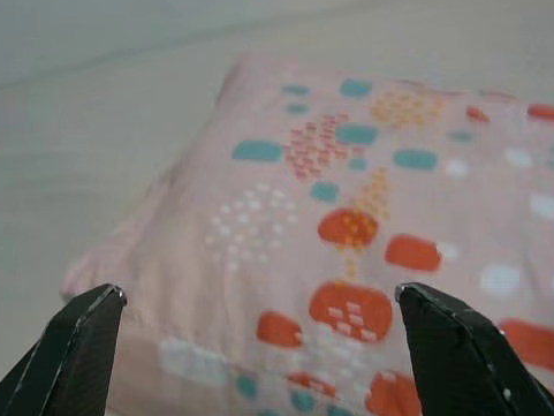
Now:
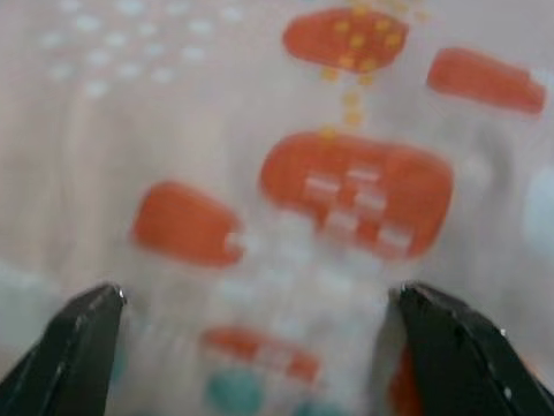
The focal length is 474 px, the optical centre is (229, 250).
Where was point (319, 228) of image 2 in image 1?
[335, 331]
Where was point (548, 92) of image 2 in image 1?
[443, 257]
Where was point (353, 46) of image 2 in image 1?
[352, 232]
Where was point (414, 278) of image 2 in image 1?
[376, 353]
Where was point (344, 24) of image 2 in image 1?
[348, 219]
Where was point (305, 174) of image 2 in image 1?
[328, 305]
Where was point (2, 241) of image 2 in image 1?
[200, 339]
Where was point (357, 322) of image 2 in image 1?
[351, 371]
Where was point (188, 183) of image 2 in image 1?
[277, 311]
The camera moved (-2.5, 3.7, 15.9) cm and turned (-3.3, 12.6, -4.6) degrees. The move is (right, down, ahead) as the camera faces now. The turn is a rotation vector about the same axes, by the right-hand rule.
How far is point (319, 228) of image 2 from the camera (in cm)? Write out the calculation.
In image 1: (335, 331)
Lens distortion: small
With the camera's turn undone = (335, 331) rotated by (3.3, -12.6, 4.6) degrees = (223, 305)
Shift in x = 223 - 319 = -96 px
Pixels from centre = 223 - 229 = -6 px
Depth = (focal length × move right - pixels from centre × move ahead) / shift = (474 × (-2.5) - (-6) × 15.9) / (-96) = (-1185 - (-95.4)) / (-96) = -1089.6 / (-96) = 11.3 cm
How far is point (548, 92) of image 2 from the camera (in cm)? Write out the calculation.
In image 1: (443, 257)
Lens distortion: small
With the camera's turn undone = (443, 257) rotated by (3.3, -12.6, 4.6) degrees = (327, 242)
Shift in x = 327 - 548 = -221 px
Pixels from centre = 327 - 229 = 98 px
Depth = (focal length × move right - pixels from centre × move ahead) / shift = (474 × (-2.5) - 98 × 15.9) / (-221) = (-1185 - 1558.2) / (-221) = -2743.2 / (-221) = 12.4 cm
